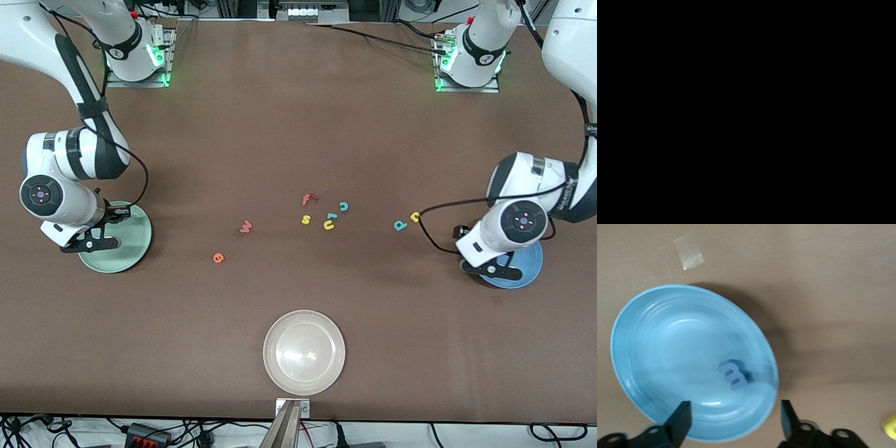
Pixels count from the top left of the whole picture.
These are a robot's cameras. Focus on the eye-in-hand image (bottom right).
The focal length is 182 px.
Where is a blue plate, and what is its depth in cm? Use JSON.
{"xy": [653, 341], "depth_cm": 22.1}
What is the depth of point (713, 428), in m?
0.24
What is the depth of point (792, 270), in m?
0.17
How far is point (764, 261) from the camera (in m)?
0.17
